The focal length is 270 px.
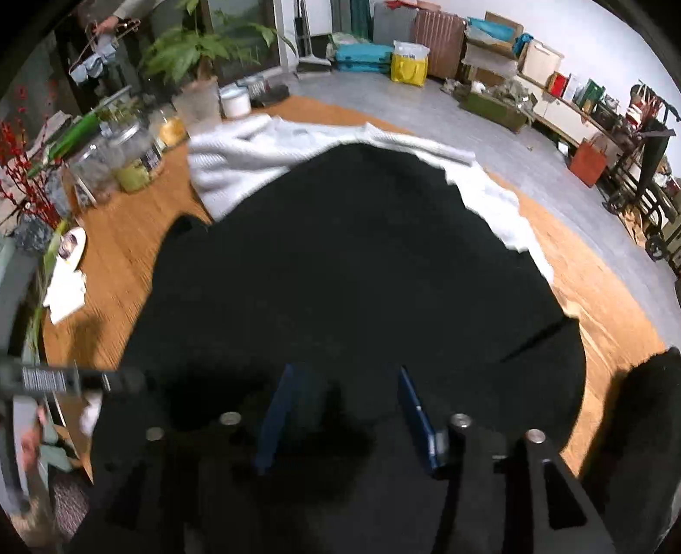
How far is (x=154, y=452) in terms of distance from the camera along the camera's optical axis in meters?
0.044

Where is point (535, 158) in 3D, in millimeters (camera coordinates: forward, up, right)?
(1296, 820, 1293)

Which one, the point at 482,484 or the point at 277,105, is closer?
the point at 482,484

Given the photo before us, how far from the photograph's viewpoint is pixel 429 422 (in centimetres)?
7.1

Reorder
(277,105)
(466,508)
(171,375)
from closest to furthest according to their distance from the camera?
1. (466,508)
2. (171,375)
3. (277,105)

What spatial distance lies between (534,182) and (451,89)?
112.1 centimetres

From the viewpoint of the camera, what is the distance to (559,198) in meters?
1.104

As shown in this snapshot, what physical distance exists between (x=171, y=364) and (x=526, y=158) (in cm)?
190.9

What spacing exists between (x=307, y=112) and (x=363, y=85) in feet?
5.443

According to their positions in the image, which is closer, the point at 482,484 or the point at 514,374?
the point at 482,484

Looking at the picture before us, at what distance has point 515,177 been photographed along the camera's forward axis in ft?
3.761

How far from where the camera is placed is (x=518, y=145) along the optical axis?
1357 millimetres

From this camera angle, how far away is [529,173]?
1.186 m

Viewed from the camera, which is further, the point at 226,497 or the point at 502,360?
the point at 502,360

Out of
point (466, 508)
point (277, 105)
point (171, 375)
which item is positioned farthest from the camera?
point (277, 105)

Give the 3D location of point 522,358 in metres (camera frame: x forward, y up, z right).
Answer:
(0.177, -0.065, 0.152)

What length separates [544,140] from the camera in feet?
4.855

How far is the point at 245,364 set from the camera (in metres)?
0.160

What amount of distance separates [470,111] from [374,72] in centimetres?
99.3

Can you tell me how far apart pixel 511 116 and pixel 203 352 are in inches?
82.79

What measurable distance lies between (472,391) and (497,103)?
199.4 cm

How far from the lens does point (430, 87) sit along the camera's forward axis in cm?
175.6

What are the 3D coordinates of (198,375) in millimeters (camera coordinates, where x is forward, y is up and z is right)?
(148, -63, -94)
